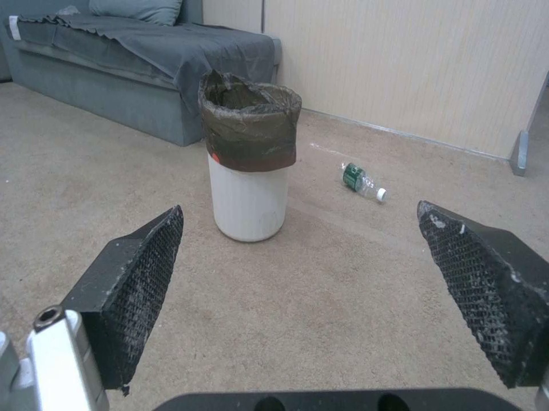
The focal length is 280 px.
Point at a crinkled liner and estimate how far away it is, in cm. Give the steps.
Position in the image: (249, 117)
Edges: (202, 118), (295, 128)
Apparent size = sqrt((295 - 202)**2 + (128 - 118)**2) = 94 px
Physical size ~ 20.2 cm
Depth = focal length * physical size / apparent size = 280 * 20.2 / 94 = 60.2 cm
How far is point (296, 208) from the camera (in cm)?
84.8
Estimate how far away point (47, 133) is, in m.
1.119
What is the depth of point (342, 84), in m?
1.511
